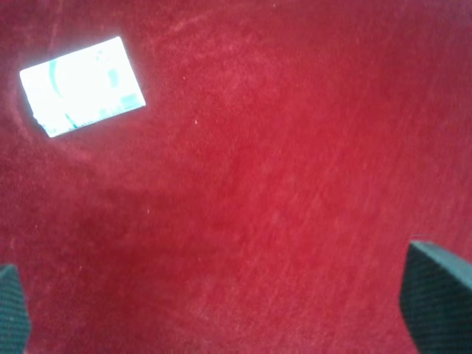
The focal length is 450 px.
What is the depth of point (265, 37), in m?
0.534
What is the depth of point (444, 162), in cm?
45.1
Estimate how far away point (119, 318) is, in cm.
39.8
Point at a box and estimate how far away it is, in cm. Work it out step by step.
Position in the image: (80, 86)
Opposite edges: (69, 53), (94, 123)
Apparent span = √((94 − 69)² + (123 − 53)²) = 74 px
Actual span ≈ 7.4 cm
Depth = focal length × actual span ÷ apparent span = 450 × 7.4 ÷ 74 = 45.0 cm
